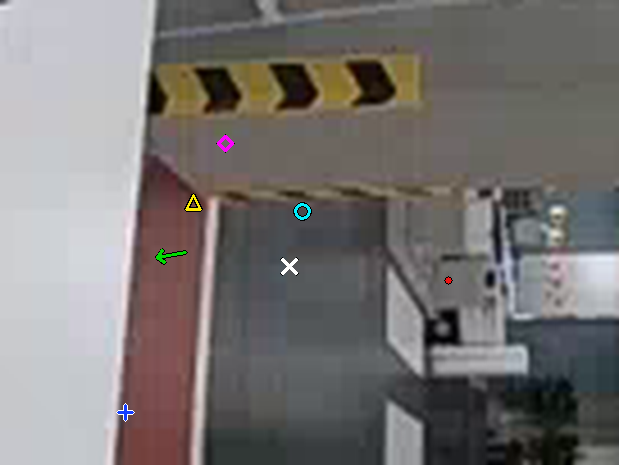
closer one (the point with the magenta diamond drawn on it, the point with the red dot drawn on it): point with the magenta diamond drawn on it
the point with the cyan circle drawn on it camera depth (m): 4.6
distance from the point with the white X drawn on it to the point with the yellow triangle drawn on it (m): 1.2
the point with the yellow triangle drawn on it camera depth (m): 3.2
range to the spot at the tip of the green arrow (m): 2.9
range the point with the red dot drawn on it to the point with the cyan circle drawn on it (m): 4.2
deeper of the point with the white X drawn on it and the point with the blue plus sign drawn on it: point with the white X drawn on it
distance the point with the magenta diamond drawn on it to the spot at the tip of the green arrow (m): 0.4
